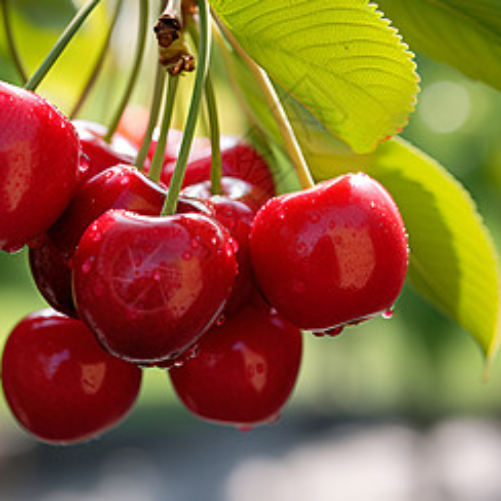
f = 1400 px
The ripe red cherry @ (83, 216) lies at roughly 21 centimetres from the camera.
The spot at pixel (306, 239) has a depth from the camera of 20 centimetres.
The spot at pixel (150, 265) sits 19 centimetres from the camera.
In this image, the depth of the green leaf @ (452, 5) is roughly 22 centimetres.
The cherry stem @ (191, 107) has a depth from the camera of 20 centimetres.
